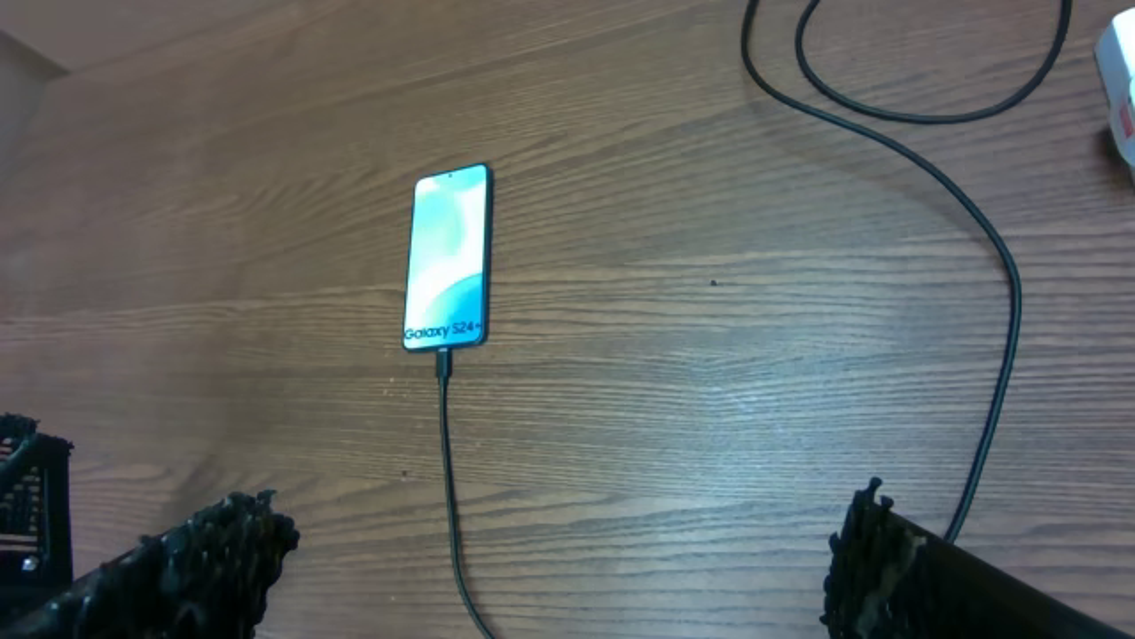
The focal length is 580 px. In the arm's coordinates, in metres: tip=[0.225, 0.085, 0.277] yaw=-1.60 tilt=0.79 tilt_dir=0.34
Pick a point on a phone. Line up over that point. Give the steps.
Phone: at (451, 220)
Spot straight below the gripper: (723, 502)
Error right in the image ≈ -0.206 m
Error up in the image ≈ 0.222 m
Image right, in the arm's axes = (cos(yaw), sin(yaw)) = (cos(-1.60), sin(-1.60)) = (-0.029, -1.000)
Image up, in the arm's axes = (-sin(yaw), cos(yaw)) = (1.000, -0.029)
Move = error right × image right + error up × image up = -0.206 × (-0.029, -1.000) + 0.222 × (1.000, -0.029) = (0.228, 0.200) m
Goal = tip + move = (0.225, 0.085) + (0.228, 0.200) = (0.453, 0.285) m
Length of the move = √(0.228² + 0.200²) = 0.303 m
Lined up to begin with (within 0.02 m)? 0.303 ≥ 0.02, so no
